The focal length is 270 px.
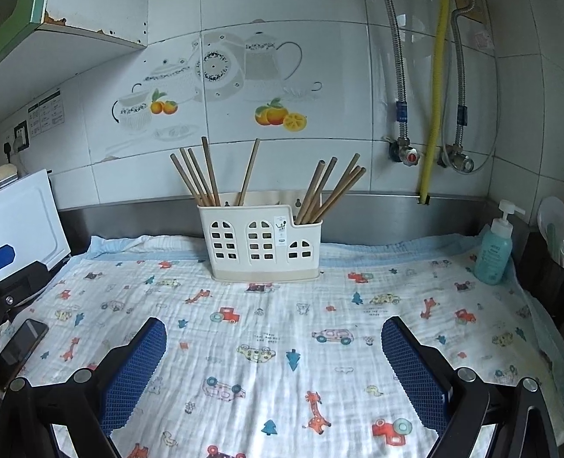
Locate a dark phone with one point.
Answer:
[18,351]

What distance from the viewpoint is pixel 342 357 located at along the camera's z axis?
304mm

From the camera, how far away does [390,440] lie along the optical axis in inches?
7.51

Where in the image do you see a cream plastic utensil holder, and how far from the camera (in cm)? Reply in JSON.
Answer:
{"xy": [259, 245], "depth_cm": 42.8}

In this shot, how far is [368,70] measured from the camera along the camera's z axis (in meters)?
0.442

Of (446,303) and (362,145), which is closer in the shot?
(446,303)

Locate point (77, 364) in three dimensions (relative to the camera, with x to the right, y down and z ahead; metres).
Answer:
(-0.298, 0.193, 0.267)

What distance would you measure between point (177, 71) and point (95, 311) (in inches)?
19.41

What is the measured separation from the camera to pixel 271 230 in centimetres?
41.5

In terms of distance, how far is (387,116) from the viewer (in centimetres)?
47.9

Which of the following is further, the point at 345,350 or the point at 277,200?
the point at 277,200

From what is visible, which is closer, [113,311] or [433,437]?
[433,437]

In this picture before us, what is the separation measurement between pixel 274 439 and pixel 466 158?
0.547 metres

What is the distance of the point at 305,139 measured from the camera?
0.511 meters

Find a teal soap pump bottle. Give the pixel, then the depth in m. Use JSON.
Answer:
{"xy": [494, 249], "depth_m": 0.385}

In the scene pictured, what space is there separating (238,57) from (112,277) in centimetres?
51.6

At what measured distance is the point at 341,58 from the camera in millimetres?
436

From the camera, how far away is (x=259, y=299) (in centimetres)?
41.8

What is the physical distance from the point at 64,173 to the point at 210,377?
2.211 feet

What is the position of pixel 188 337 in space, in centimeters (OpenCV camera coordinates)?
(-13.1, 15.3, 34.0)
